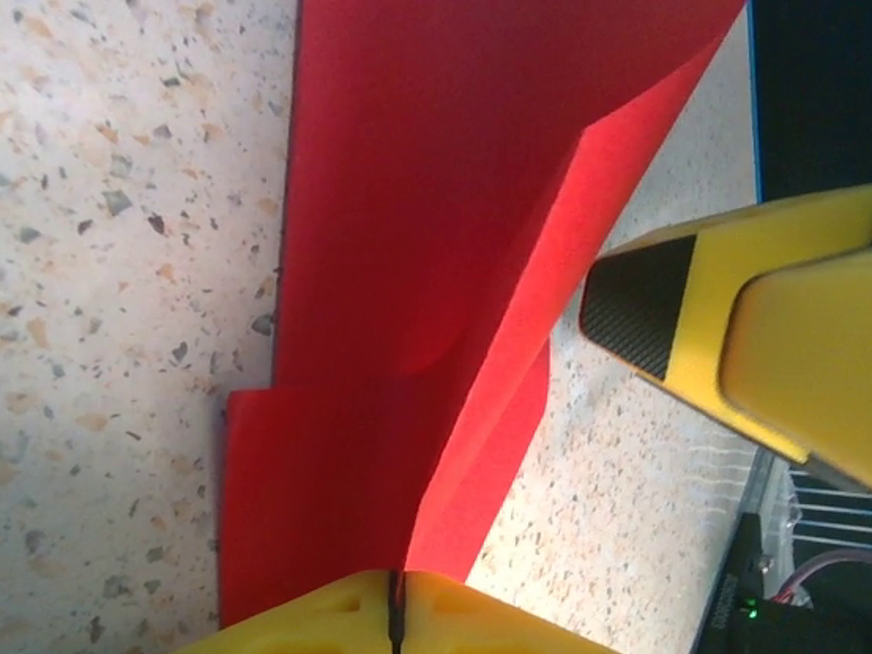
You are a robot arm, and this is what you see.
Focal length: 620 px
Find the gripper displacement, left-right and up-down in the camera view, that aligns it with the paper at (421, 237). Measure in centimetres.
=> right by 0.3 / up by 4.8
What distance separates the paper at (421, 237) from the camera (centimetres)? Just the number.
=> 9.7
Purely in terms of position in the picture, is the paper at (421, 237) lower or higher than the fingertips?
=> higher
